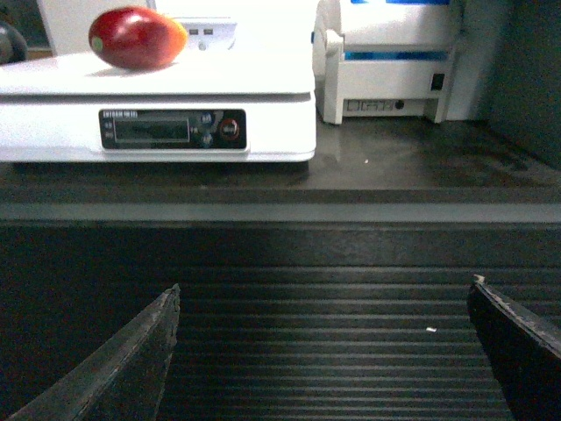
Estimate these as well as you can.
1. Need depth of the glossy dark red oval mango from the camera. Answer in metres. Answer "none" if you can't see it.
Roughly 0.327 meters.
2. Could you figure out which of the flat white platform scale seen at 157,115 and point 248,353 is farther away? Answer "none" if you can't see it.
Point 248,353 lies farther out.
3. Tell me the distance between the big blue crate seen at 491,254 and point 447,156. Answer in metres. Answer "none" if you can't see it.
none
